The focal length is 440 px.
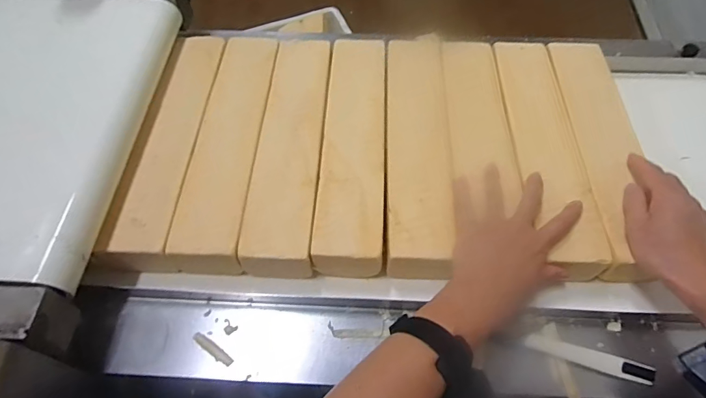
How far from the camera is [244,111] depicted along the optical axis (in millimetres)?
579

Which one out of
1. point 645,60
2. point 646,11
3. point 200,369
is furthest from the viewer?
point 646,11

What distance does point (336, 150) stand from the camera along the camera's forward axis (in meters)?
0.539

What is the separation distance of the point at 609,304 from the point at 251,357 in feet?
1.290

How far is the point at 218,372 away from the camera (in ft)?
1.438

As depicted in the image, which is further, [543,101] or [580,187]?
[543,101]

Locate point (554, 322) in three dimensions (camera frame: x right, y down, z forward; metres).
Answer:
(0.217, 0.133, 0.471)

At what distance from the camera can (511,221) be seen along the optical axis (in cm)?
46.3

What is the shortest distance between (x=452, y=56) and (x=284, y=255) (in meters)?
0.381

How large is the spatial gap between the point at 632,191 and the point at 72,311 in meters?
0.592

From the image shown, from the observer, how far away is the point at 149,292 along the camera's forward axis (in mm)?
493

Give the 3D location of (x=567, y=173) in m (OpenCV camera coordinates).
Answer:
(0.254, -0.030, 0.520)

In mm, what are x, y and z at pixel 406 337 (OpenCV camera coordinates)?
(43, 111, 354)

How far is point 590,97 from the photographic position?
592mm

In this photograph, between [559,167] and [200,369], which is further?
[559,167]

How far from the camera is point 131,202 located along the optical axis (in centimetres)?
49.4

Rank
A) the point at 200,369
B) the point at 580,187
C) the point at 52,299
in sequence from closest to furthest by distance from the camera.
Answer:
the point at 52,299
the point at 200,369
the point at 580,187

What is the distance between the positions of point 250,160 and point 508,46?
412 mm

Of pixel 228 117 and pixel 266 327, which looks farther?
pixel 228 117

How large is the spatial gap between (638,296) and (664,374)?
0.088 m

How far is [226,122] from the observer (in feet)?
1.852

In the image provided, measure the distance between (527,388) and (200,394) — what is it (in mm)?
475

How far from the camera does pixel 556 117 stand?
22.57 inches
